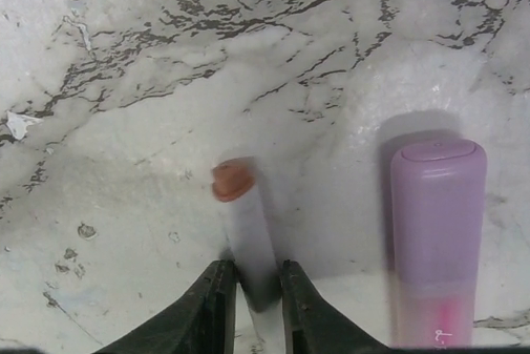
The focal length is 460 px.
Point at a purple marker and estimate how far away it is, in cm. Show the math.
Location: (436, 230)
Edges: (393, 243), (480, 243)
Size in the image = 480 - 393 = 87 px
Physical size ≈ 2.3 cm
Distance = focal length · physical size / size in the image = 460 · 2.3 / 87 = 12.2 cm
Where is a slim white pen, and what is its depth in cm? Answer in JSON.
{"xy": [247, 230], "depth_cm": 14.0}
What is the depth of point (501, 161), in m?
0.129
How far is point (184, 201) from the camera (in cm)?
14.0
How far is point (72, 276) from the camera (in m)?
0.156
